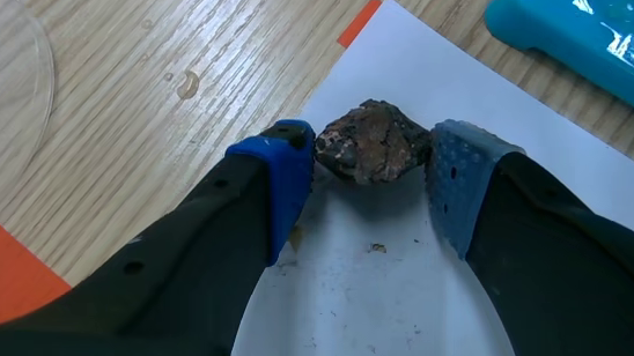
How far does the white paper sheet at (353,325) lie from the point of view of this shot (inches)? around 4.4 in
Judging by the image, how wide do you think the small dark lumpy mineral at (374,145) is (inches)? around 0.9 in
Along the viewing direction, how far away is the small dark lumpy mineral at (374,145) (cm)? around 12.1 cm
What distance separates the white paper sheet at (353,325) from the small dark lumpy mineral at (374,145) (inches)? around 1.8 in
